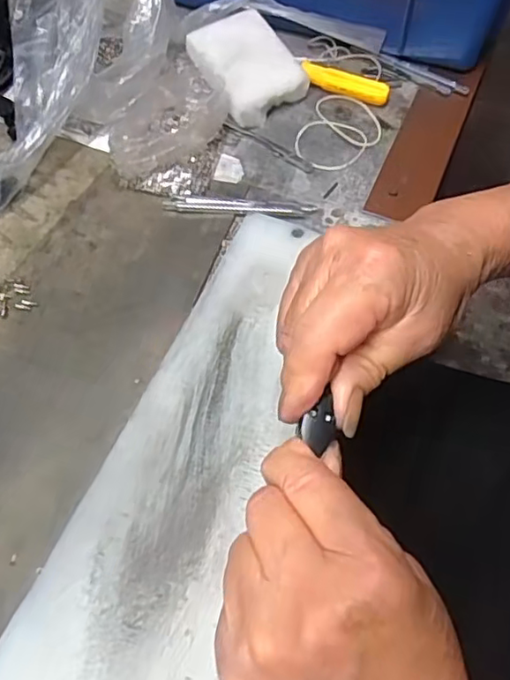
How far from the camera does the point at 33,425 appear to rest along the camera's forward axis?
31.2 centimetres

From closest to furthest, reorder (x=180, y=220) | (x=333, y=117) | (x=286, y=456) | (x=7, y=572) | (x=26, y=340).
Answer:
1. (x=286, y=456)
2. (x=7, y=572)
3. (x=26, y=340)
4. (x=180, y=220)
5. (x=333, y=117)

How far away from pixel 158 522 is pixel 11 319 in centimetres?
14.7

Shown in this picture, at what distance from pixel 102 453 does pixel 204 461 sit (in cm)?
5.2

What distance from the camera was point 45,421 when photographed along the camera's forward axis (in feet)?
1.028

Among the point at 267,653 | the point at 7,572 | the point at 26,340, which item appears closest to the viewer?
the point at 267,653

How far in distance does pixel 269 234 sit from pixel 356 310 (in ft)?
0.494

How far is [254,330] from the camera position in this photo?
32.5 cm

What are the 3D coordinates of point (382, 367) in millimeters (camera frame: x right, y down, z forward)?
(50, 9, 241)

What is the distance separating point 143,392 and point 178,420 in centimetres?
2.7

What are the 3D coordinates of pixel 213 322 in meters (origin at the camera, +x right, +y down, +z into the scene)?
(-0.023, -0.012, 0.326)

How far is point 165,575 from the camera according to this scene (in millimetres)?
270

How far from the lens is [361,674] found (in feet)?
0.601

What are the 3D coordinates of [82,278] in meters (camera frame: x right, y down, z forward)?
(-0.104, -0.039, 0.352)

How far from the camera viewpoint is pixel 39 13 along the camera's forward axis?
39.6cm

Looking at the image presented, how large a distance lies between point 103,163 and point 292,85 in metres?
0.145

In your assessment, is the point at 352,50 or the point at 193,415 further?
the point at 352,50

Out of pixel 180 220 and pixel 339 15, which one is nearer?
pixel 180 220

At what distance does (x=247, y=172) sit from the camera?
391 mm

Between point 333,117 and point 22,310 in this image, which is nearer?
point 22,310

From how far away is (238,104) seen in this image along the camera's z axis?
399mm

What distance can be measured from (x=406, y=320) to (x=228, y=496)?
0.118 m

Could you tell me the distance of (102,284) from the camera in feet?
1.147
